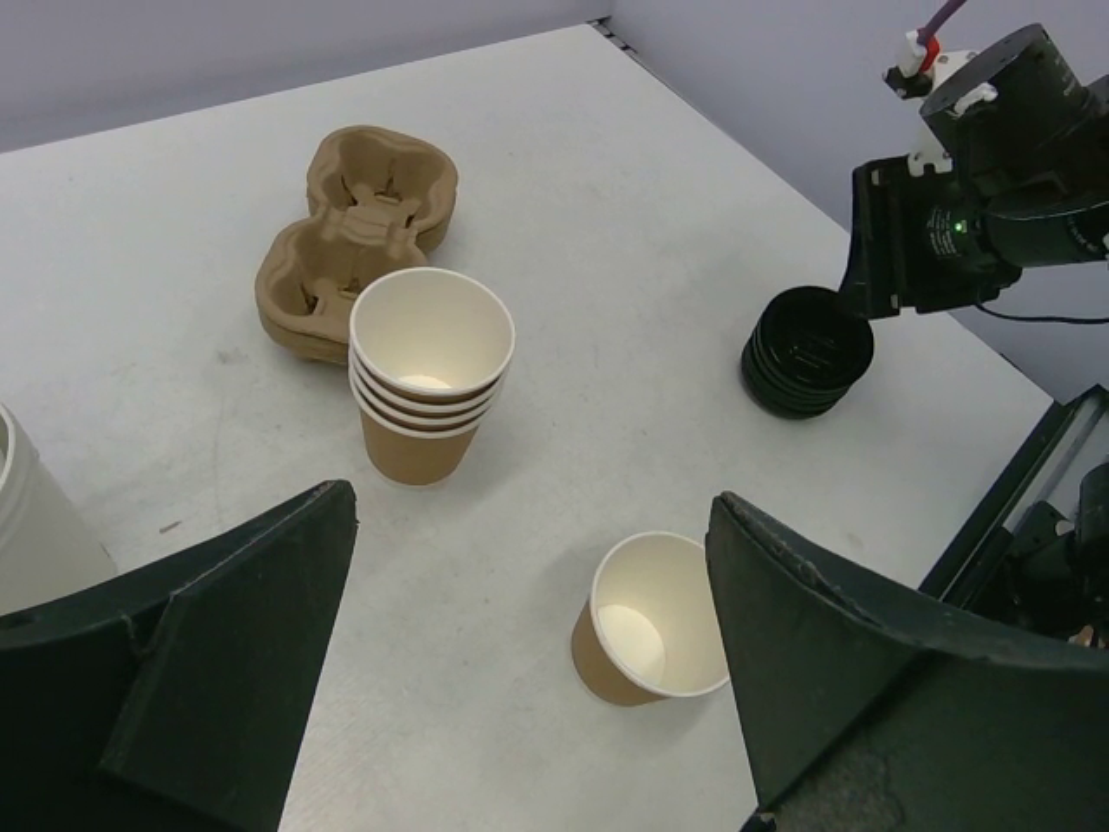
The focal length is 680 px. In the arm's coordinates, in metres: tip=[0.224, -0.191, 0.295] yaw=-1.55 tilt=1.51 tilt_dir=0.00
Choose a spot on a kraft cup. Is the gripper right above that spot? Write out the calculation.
Kraft cup: at (645, 642)
Spot straight below the gripper: (415, 745)
Error right in the image ≈ 0.137 m
Error up in the image ≈ 0.069 m
Image right, in the arm's axes = (cos(yaw), sin(yaw)) = (cos(-1.55), sin(-1.55)) = (0.021, -1.000)
Image up, in the arm's axes = (-sin(yaw), cos(yaw)) = (1.000, 0.021)
Move = error right × image right + error up × image up = 0.137 × (0.021, -1.000) + 0.069 × (1.000, 0.021) = (0.072, -0.136) m
Target = tip + move = (0.224, -0.191) + (0.072, -0.136) = (0.296, -0.327) m
Length of the move = √(0.072² + (-0.136)²) = 0.154 m
Lined up (within 0.02 m)? 0.154 ≥ 0.02, so no
